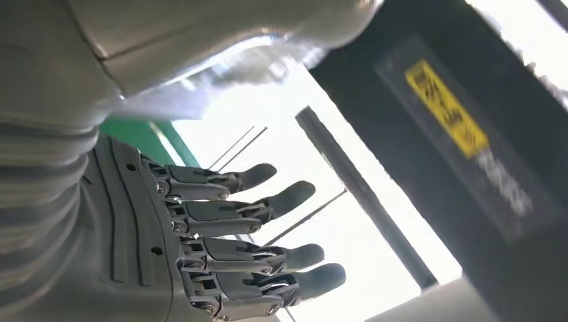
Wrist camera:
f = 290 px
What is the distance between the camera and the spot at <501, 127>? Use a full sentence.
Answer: The camera sees the spot at <501, 127> at a depth of 21.2 cm.
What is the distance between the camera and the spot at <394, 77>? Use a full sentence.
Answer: The camera sees the spot at <394, 77> at a depth of 23.6 cm.
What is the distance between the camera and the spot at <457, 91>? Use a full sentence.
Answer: The camera sees the spot at <457, 91> at a depth of 22.0 cm.
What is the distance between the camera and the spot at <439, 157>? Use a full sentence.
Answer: The camera sees the spot at <439, 157> at a depth of 22.9 cm.
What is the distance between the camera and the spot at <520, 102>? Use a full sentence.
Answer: The camera sees the spot at <520, 102> at a depth of 20.7 cm.
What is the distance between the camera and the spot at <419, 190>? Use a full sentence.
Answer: The camera sees the spot at <419, 190> at a depth of 23.7 cm.
